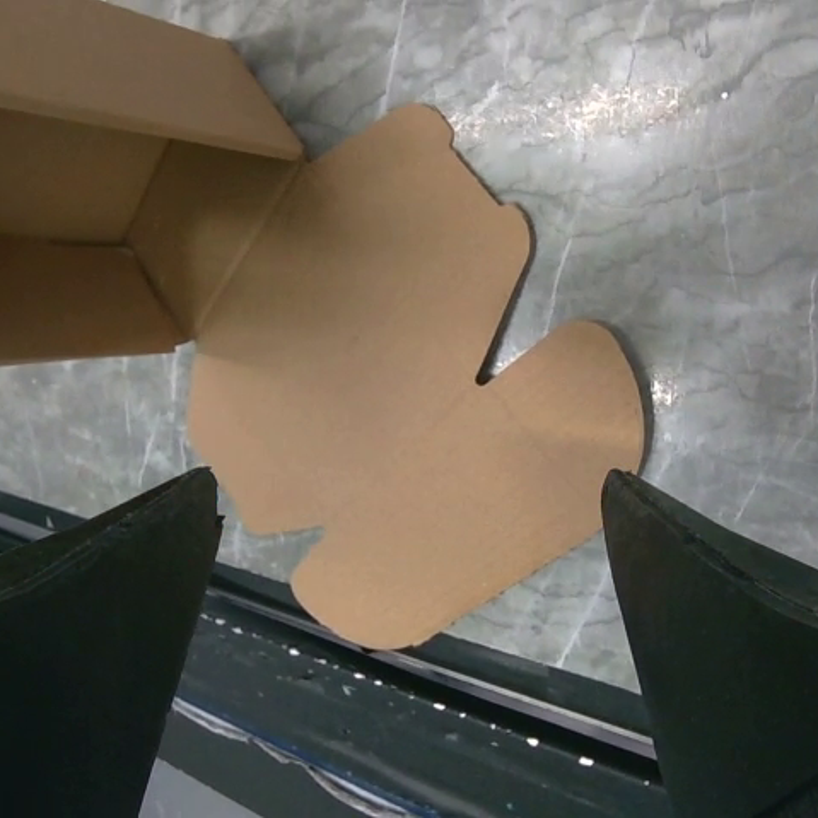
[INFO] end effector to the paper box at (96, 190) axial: 0.154 meters
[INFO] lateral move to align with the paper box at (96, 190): 0.131 meters to the left
